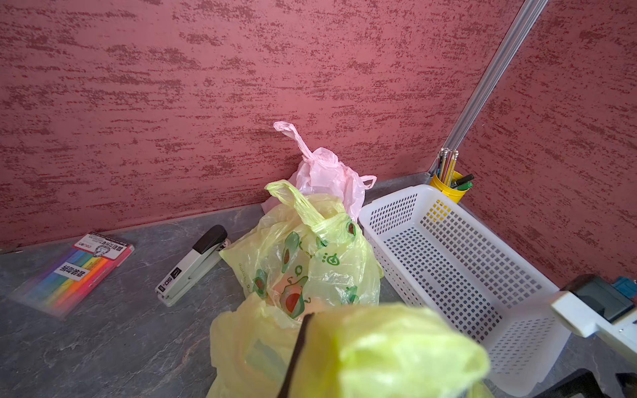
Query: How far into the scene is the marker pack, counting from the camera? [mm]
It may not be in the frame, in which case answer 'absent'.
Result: 392
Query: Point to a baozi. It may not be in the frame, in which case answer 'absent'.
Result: absent
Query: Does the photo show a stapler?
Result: Yep.
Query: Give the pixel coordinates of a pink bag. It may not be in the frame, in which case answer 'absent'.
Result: (327, 172)
